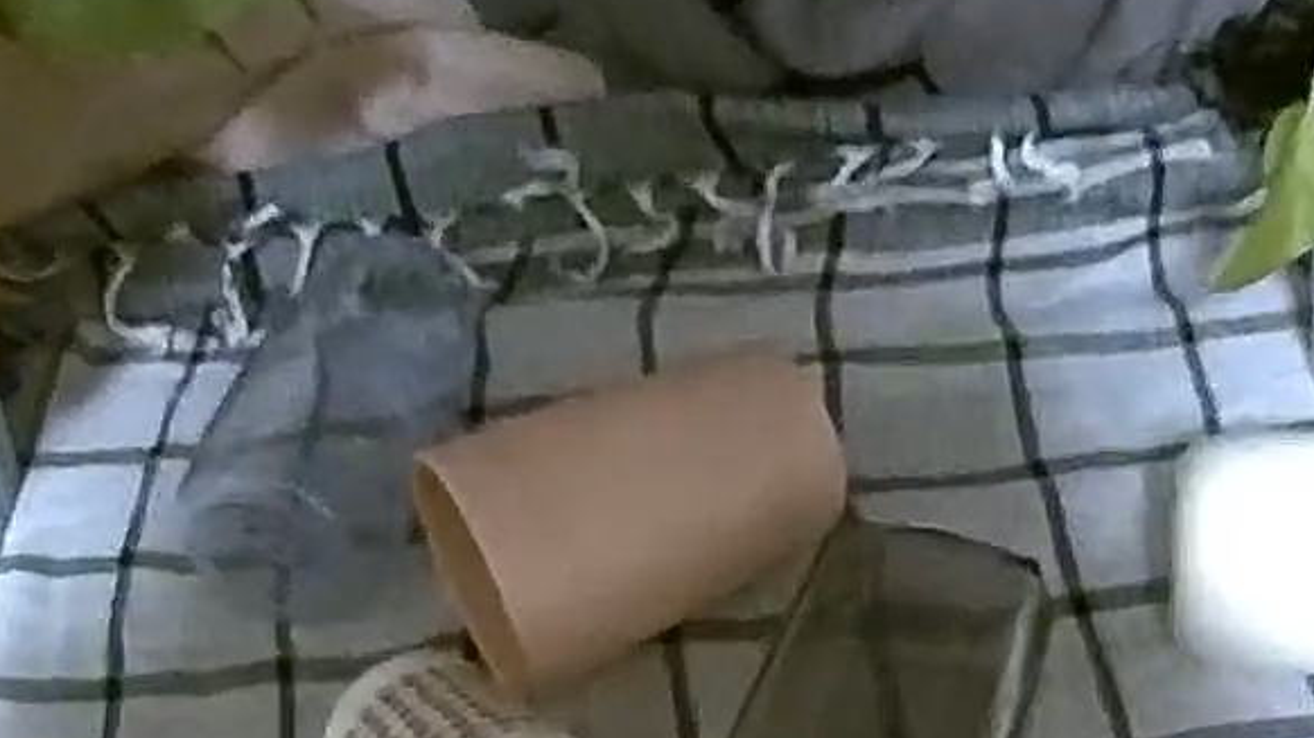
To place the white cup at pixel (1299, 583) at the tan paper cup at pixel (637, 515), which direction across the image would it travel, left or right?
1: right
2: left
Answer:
2
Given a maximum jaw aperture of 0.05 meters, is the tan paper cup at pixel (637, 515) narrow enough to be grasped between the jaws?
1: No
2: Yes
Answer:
1
